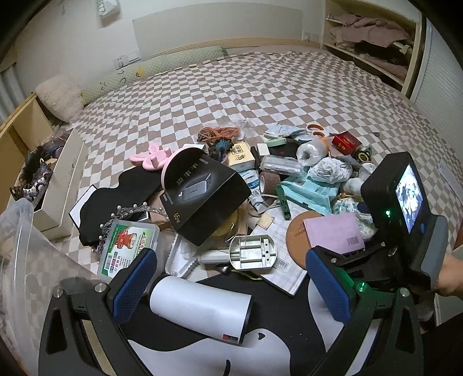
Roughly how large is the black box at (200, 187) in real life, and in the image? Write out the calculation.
Actual size: about 9.9 cm
Endpoints: (170, 223), (221, 164)
Size in the image = sqrt((221 - 170)^2 + (223 - 164)^2) = 78 px
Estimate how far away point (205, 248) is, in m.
0.243
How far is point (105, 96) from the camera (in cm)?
67.7
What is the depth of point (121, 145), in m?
0.440
